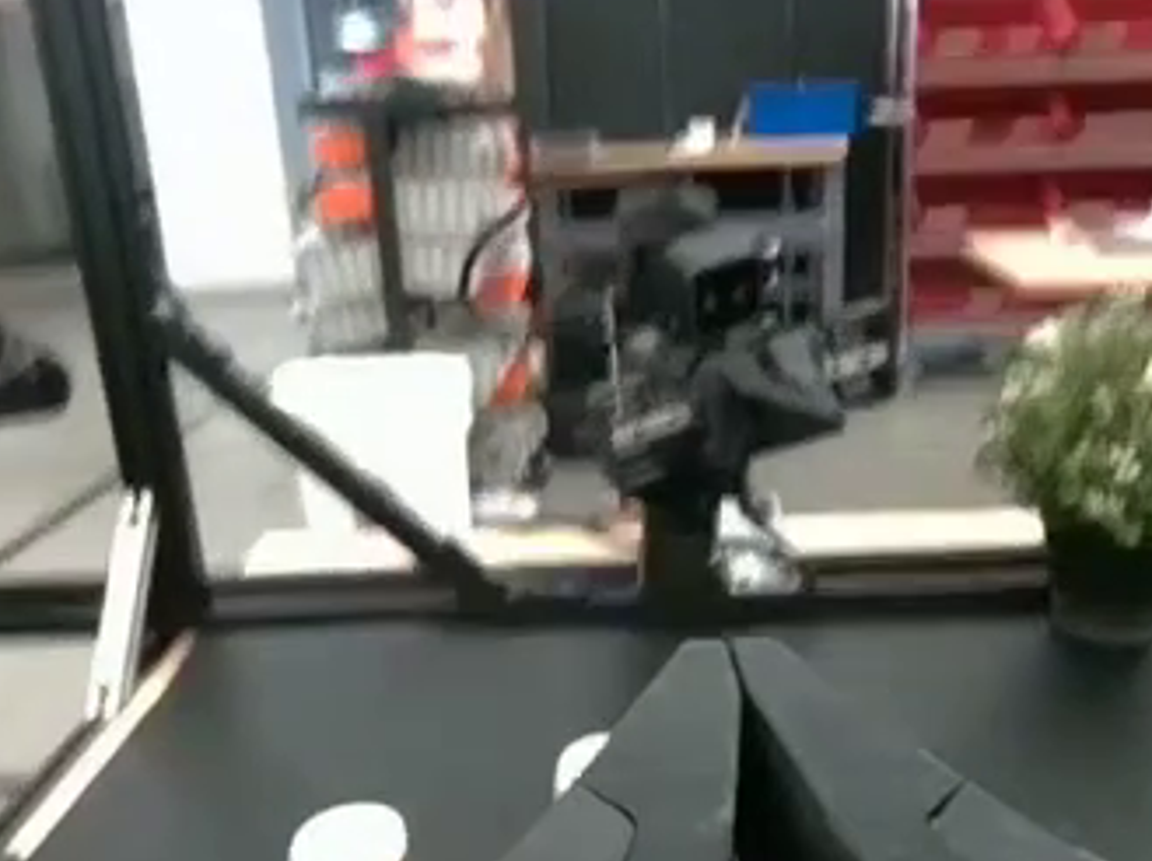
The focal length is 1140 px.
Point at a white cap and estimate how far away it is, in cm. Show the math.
Location: (348, 845)
Endpoints: (292, 848), (404, 848)
Size in the image = 404 - 292 = 112 px
Real size: about 4.6 cm
Distance from the camera = focal length * real size / size in the image = 1140 * 4.6 / 112 = 46.8 cm
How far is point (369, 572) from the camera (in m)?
0.84
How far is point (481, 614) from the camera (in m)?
0.79
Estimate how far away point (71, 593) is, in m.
0.84
